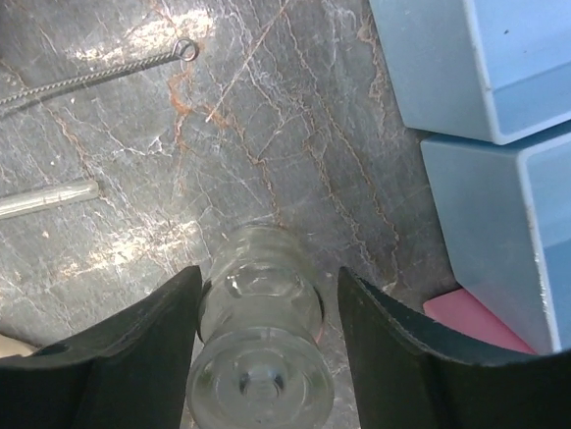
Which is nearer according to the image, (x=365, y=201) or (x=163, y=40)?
(x=163, y=40)

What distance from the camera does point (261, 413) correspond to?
3.92 inches

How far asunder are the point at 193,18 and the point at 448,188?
123mm

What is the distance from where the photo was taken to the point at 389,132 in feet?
0.56

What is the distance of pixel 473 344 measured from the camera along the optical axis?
75mm

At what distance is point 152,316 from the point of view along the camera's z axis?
0.09m

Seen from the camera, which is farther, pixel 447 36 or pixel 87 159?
pixel 87 159

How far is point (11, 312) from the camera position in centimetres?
18.2

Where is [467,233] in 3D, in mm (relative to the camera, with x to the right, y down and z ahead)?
(71, 7, 151)

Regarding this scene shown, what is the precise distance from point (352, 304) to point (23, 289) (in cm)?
16.0

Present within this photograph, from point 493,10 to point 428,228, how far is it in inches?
3.67

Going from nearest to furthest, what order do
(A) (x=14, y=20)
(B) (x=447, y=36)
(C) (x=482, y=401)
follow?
(C) (x=482, y=401), (B) (x=447, y=36), (A) (x=14, y=20)

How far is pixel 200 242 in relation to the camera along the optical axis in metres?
0.18

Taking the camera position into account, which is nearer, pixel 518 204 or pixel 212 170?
pixel 518 204

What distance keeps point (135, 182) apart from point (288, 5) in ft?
0.32

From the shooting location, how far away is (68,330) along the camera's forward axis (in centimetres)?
18.6

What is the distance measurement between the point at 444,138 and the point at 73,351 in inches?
5.39

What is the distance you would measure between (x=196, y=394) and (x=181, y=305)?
0.03m

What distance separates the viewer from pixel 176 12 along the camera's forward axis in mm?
154

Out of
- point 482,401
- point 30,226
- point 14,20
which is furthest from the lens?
point 30,226

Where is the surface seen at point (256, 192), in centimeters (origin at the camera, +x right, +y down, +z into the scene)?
(-1.3, -1.0, 17.4)

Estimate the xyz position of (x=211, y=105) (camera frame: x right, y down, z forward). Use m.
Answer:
(-0.032, -0.046, 0.164)

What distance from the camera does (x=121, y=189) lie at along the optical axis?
6.70 inches
